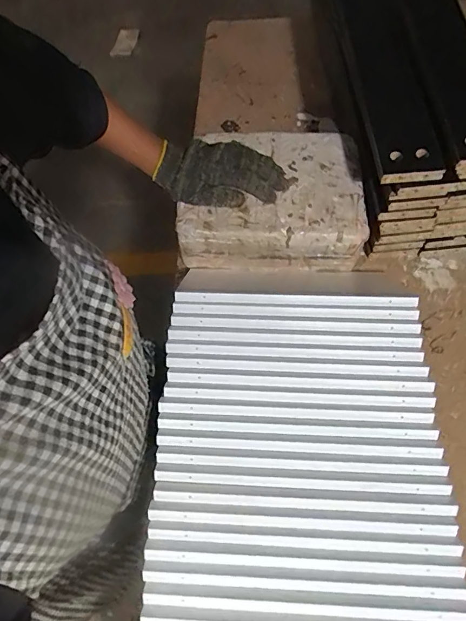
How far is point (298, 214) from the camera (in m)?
0.564
